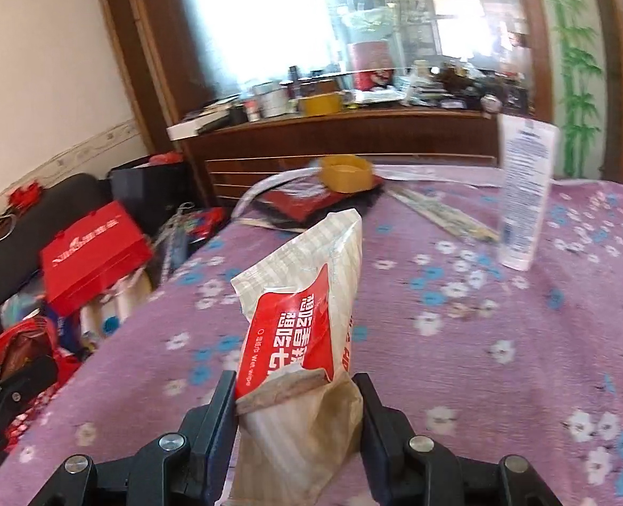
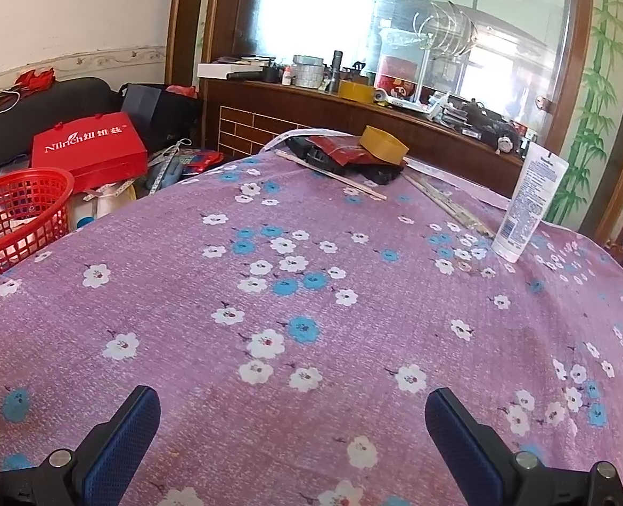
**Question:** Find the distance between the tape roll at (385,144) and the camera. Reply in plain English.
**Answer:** Approximately 477 millimetres.

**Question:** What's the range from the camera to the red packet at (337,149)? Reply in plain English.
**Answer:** It's roughly 459 millimetres from the lens.

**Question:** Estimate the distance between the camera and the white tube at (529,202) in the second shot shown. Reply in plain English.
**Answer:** Its depth is about 348 millimetres.

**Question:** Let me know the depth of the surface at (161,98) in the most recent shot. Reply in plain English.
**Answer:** Maybe 982 millimetres.

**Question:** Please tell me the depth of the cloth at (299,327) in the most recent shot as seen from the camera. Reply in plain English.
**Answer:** I'd estimate 219 millimetres.

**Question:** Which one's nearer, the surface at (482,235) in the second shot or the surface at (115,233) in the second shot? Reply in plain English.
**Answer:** The surface at (115,233) in the second shot is closer.

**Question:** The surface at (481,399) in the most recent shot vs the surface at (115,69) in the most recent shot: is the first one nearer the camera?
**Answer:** yep

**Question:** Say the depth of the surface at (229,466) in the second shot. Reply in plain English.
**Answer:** I'd estimate 129 millimetres.

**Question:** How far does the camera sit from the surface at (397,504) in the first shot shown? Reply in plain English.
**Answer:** 56 millimetres, roughly.

